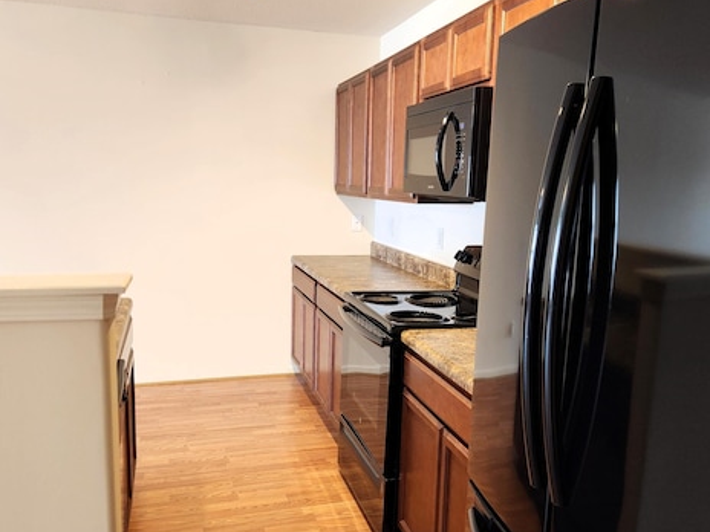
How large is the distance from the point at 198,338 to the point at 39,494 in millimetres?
3276

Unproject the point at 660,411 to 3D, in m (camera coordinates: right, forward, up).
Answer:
(0.41, 0.84, -0.20)

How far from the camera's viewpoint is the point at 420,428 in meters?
2.15

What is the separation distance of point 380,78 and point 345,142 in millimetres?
760

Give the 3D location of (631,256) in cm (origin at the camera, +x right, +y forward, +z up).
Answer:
(39, 90, 1)

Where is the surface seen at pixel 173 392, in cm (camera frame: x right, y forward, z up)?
(-125, 435, -87)

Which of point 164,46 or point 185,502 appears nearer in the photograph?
point 185,502

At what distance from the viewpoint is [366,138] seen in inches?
152

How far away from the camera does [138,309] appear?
173 inches

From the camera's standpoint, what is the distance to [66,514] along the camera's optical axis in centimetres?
132

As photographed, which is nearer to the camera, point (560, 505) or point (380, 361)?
point (560, 505)

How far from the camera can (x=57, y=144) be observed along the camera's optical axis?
4119mm

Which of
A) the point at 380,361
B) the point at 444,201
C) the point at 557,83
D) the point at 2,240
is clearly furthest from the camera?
the point at 2,240

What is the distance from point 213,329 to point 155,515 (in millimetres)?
1971

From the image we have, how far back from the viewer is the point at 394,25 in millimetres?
4263

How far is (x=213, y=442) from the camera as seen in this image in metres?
3.51

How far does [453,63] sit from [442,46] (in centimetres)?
14

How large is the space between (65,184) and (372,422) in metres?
2.79

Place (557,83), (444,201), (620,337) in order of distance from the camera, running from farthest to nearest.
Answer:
(444,201)
(557,83)
(620,337)

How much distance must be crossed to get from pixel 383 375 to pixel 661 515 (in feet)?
5.17

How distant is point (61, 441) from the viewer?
1296 mm

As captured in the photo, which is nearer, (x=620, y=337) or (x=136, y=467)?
(x=620, y=337)

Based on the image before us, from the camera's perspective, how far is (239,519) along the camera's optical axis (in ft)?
8.82
